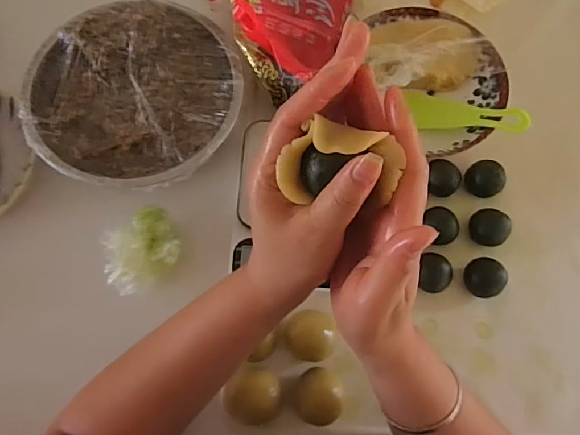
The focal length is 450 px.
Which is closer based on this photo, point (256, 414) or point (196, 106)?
point (256, 414)

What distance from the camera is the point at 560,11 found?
57.1 cm

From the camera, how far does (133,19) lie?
455 millimetres

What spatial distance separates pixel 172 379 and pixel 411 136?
0.23 meters

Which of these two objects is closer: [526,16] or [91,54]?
[91,54]

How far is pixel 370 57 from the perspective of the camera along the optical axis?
49.0 cm

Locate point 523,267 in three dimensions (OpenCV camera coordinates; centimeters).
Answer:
(24.2, 5.2, 46.3)

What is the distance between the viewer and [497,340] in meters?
0.44

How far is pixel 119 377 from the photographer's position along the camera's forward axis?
0.34 metres

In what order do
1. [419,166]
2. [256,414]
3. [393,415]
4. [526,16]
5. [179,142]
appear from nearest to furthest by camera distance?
[419,166] → [393,415] → [256,414] → [179,142] → [526,16]

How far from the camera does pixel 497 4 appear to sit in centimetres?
56.5

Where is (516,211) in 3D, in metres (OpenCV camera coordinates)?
(0.245, -0.007, 0.486)

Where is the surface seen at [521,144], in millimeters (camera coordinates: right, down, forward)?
(259, -81, 502)

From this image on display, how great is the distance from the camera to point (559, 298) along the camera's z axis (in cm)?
45.1

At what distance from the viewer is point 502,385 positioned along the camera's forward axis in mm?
429

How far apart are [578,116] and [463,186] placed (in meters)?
0.17

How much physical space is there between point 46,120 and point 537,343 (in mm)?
536

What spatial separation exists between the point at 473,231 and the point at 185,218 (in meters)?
0.30

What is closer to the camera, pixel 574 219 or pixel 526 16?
pixel 574 219

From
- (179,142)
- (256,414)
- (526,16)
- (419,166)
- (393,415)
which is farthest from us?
(526,16)

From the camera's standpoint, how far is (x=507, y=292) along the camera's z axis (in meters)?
0.45

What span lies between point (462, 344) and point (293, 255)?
0.26 meters

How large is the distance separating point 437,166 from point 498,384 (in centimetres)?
22.5
